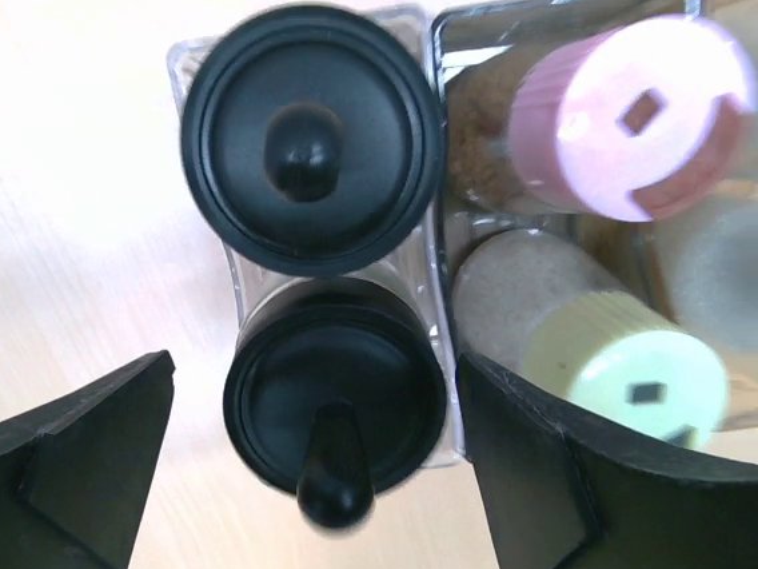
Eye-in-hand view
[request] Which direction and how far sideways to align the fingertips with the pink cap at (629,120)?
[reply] 7.5 cm right, more or less.
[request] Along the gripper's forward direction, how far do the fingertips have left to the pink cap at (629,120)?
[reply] I'd say 2.8 cm.
